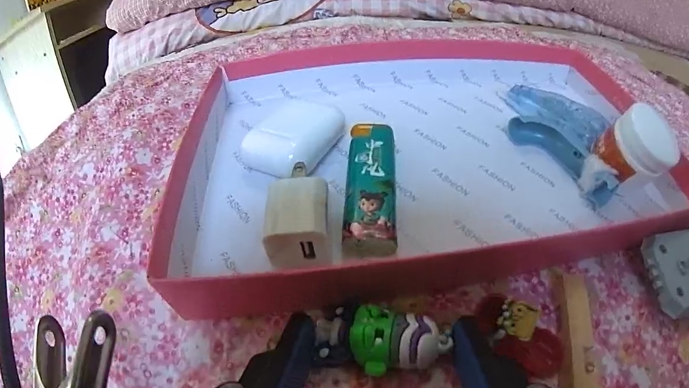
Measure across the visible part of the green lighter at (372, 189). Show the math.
Actual size ≈ 2.2 cm
Edge pixels: (345, 190), (395, 189)
Size in pixels = √((395 − 345)² + (190 − 189)²) = 50 px
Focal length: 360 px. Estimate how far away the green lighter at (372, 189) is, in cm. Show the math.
Distance = focal length × actual size / size in pixels = 360 × 2.2 / 50 = 15.8 cm
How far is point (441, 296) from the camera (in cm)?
14.0
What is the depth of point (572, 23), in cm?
63.2
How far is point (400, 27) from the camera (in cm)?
44.2
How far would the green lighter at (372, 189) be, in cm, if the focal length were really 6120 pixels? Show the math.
Distance = focal length × actual size / size in pixels = 6120 × 2.2 / 50 = 269.3 cm
